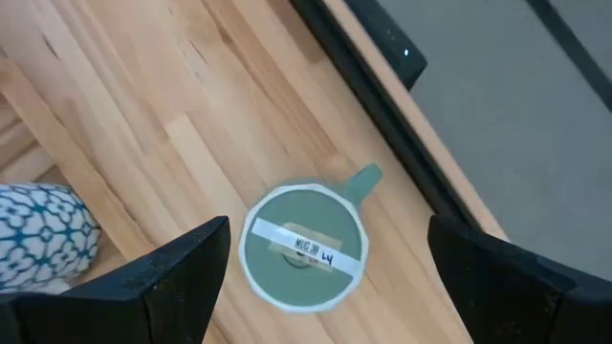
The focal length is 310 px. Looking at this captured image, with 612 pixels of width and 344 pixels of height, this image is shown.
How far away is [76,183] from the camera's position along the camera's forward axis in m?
0.25

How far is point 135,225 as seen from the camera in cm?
25.3

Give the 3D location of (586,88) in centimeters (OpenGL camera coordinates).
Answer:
(97.8, 29.5, -105.6)

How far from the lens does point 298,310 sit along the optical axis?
0.17 m

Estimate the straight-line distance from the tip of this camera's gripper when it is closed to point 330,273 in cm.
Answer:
7.2

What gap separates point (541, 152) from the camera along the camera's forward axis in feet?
3.39

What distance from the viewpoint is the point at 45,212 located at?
20.8 cm

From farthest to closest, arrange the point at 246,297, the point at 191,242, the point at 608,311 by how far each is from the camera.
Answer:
the point at 246,297 → the point at 191,242 → the point at 608,311

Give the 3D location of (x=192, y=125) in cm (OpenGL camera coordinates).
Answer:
(-9.8, 4.2, -27.1)

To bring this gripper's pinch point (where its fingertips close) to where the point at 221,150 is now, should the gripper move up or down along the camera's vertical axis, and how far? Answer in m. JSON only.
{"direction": "up", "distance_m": 0.039}

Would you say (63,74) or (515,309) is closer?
(515,309)

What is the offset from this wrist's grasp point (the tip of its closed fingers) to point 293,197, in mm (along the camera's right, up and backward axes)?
(-17, 5, -65)

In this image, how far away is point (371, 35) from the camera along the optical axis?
10.50 inches

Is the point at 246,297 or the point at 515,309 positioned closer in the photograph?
the point at 515,309

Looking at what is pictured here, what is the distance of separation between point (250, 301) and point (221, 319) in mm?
28

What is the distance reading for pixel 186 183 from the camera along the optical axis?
267mm

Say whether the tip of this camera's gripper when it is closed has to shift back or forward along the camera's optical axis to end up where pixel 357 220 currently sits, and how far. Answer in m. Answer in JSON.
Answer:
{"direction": "forward", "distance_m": 0.057}

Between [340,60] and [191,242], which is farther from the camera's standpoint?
[340,60]

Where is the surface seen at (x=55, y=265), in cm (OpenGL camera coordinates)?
(-17.2, -6.4, -21.2)

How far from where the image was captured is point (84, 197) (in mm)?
245

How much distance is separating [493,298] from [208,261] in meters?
0.07

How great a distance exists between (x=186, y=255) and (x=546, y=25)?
56.65 inches

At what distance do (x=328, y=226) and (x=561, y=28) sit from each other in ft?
4.53

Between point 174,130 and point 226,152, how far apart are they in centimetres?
5.0

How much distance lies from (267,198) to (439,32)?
1.12 meters

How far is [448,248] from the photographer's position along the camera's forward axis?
0.09 m

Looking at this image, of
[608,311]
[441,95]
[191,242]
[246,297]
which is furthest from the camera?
[441,95]
